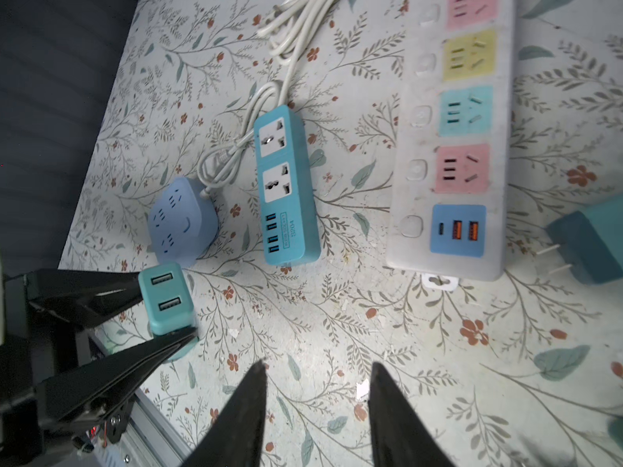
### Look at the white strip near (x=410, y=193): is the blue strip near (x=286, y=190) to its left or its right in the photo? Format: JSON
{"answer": "left"}

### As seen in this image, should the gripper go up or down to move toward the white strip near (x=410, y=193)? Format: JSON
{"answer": "up"}

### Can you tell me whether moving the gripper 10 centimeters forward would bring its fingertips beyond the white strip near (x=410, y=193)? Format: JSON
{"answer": false}

